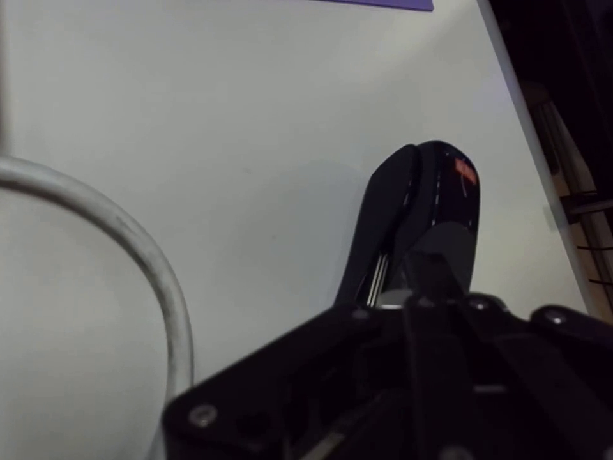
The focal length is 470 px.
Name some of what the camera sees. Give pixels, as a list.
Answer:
- white cable (155,256)

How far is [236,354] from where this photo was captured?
0.592 feet

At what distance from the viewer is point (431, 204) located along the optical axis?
7.25 inches

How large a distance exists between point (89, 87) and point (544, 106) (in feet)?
1.143

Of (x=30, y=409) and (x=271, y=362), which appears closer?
(x=271, y=362)

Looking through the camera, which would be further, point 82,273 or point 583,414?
point 82,273

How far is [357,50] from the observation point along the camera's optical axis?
0.251 meters

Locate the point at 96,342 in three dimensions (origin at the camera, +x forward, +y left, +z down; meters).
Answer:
(0.157, 0.067, 0.036)

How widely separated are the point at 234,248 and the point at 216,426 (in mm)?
109

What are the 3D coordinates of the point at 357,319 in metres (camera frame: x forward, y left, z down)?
(0.117, -0.013, 0.023)

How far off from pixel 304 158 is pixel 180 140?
2.21 inches

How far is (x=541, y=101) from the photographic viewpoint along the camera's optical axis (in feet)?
1.238

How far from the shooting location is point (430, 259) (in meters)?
0.158

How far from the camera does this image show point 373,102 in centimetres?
24.9

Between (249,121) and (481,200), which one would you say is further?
(481,200)

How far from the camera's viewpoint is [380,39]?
26.3 centimetres

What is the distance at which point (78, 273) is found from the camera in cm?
15.8

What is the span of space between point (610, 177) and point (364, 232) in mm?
283
